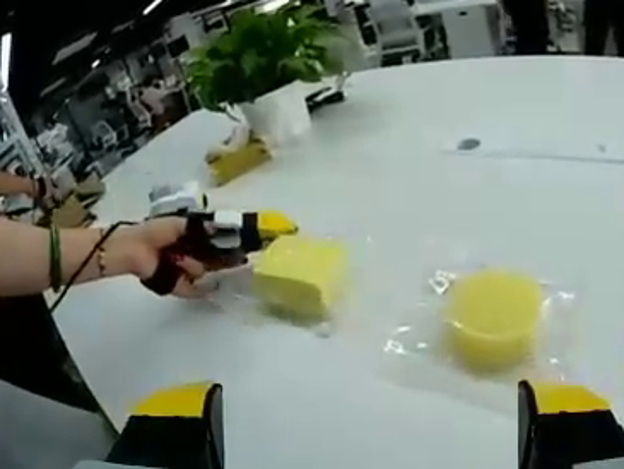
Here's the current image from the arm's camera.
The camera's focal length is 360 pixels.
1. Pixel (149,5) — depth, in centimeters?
467.9
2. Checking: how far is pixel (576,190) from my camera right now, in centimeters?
34.7
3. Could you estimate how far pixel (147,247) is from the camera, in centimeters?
38.6
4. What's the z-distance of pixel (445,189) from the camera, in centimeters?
45.3
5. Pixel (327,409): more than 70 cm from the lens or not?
No
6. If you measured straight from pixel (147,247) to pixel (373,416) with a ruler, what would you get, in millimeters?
298
